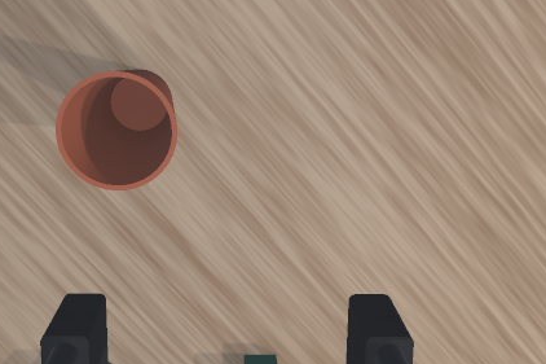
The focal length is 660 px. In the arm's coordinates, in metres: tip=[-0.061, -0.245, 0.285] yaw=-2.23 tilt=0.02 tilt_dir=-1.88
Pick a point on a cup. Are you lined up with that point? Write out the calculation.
Cup: at (118, 128)
Going straight down, the gripper lands at: (219, 128)
Offset right in the picture ≈ -0.070 m
Offset up in the picture ≈ 0.002 m
Picture right, in the arm's axes = (cos(yaw), sin(yaw)) = (cos(-2.23), sin(-2.23)) = (-0.612, -0.790)
Picture up, in the arm's axes = (-sin(yaw), cos(yaw)) = (0.790, -0.612)
Move = offset right × picture right + offset up × picture up = -0.070 × (-0.612, -0.790) + 0.002 × (0.790, -0.612) = (0.044, 0.054) m
Target = tip + move = (-0.061, -0.245) + (0.044, 0.054) = (-0.017, -0.191) m
Length of the move = √(0.044² + 0.054²) = 0.070 m
Lined up (within 0.02 m)? 0.070 ≥ 0.02, so no
